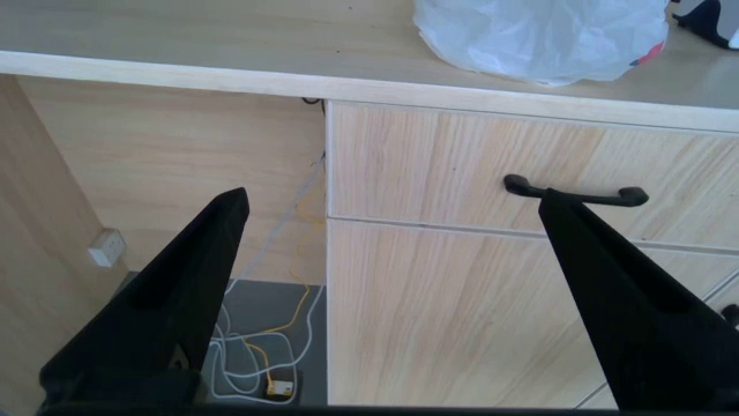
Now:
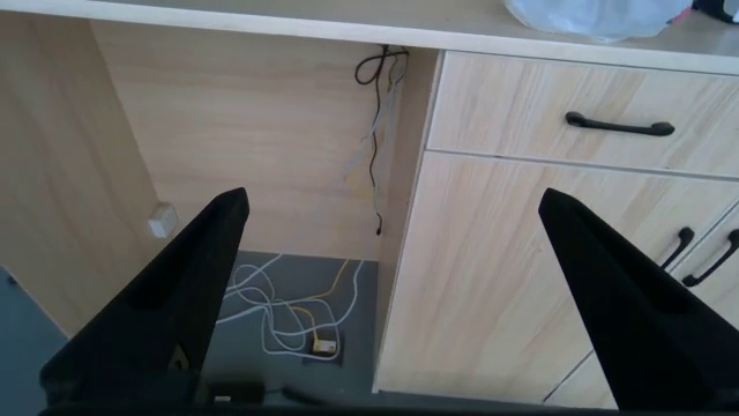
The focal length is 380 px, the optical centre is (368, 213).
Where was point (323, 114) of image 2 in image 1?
[271, 137]
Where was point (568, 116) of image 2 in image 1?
[507, 180]
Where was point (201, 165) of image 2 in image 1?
[143, 190]
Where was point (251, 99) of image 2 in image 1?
[188, 120]
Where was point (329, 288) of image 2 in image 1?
[290, 319]
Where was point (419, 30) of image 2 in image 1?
[292, 71]
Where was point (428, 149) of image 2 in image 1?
[331, 217]
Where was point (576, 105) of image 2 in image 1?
[516, 167]
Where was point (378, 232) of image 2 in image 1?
hidden
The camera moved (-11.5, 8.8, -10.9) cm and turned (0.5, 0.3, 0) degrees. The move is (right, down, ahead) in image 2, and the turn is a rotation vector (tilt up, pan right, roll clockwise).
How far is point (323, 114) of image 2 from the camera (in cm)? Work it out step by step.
In image 1: (271, 137)
Lens distortion: small
Corrected for the turn = (271, 137) rotated by (-0.5, -0.3, 0) degrees = (269, 140)
Parallax in x = 269 − 323 = -54 px
Pixels from centre = 269 − 368 = -99 px
Depth = (focal length × move right − pixels from centre × move ahead) ÷ parallax = (380 × (-11.5) − (-99) × (-10.9)) ÷ (-54) = (-4370 − 1079.1) ÷ (-54) = -5449.1 ÷ (-54) = 100.9 cm
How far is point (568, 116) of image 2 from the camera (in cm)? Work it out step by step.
In image 1: (507, 180)
Lens distortion: small
Corrected for the turn = (507, 180) rotated by (-0.5, -0.3, 0) degrees = (505, 183)
Parallax in y = 183 − 116 = 67 px
Pixels from centre = 183 − 213 = -30 px
Depth = (focal length × move down − pixels from centre × move ahead) ÷ parallax = (380 × 8.8 − (-30) × (-10.9)) ÷ 67 = (3344 − 327) ÷ 67 = 3017 ÷ 67 = 45.0 cm
